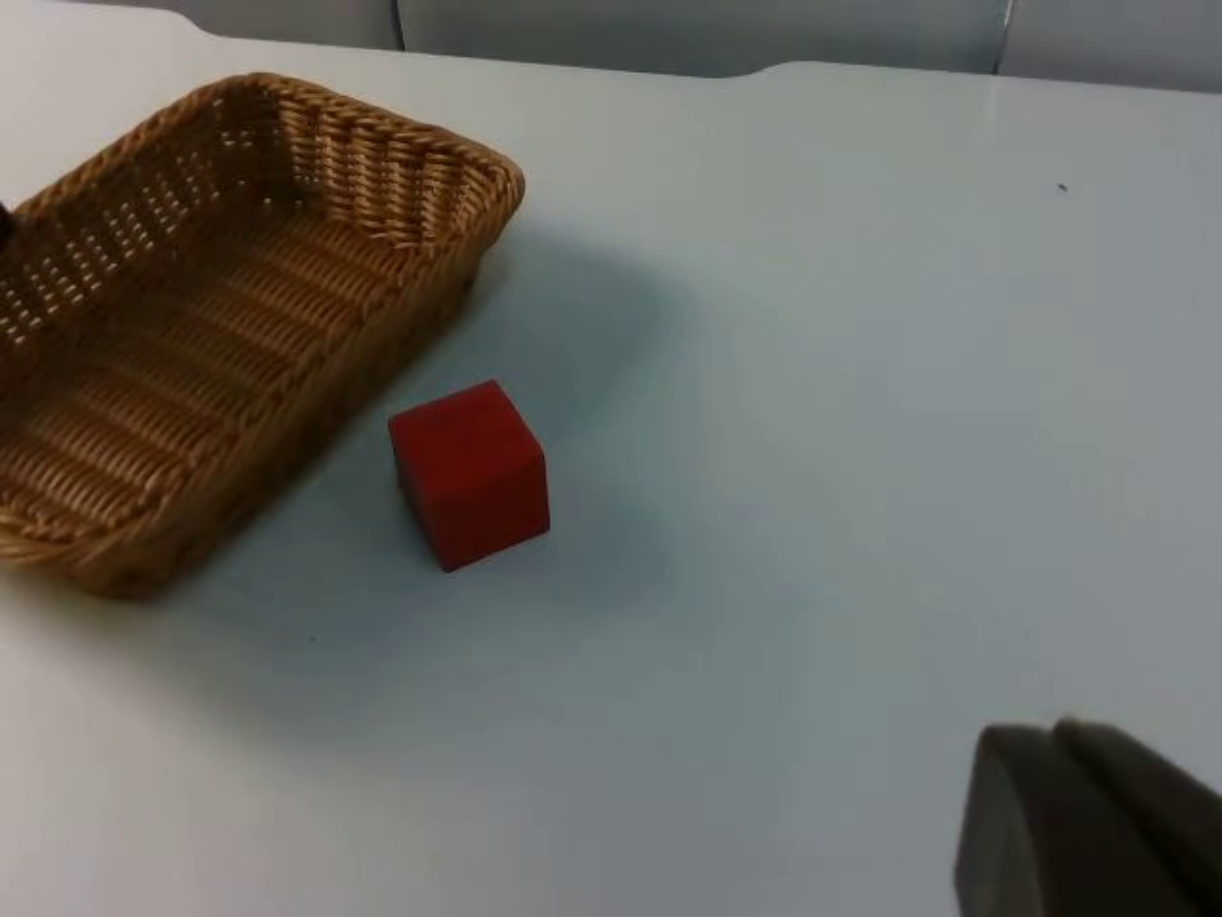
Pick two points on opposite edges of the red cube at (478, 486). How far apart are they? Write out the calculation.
Physical span: about 6.7 cm
Edge pixels: (443, 399), (504, 548)
Span in the image = sqrt((504 - 443)^2 + (548 - 399)^2) = 161 px
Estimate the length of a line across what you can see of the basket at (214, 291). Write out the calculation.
Physical span: about 18.3 cm
Edge pixels: (71, 174), (332, 436)
Span in the image = sqrt((332 - 71)^2 + (436 - 174)^2) = 370 px
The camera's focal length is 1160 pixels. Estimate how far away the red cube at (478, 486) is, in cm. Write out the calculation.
Depth = focal length * physical span / span in the image = 1160 * 6.7 / 161 = 48.3 cm
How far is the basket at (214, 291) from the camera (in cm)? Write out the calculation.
Depth = focal length * physical span / span in the image = 1160 * 18.3 / 370 = 57.4 cm
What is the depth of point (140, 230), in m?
0.591
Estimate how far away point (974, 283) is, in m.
0.620
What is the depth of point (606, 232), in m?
0.649
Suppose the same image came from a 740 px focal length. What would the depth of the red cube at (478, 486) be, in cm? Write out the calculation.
Depth = focal length * physical span / span in the image = 740 * 6.7 / 161 = 30.8 cm
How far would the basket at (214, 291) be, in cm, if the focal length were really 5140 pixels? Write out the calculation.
Depth = focal length * physical span / span in the image = 5140 * 18.3 / 370 = 254.2 cm
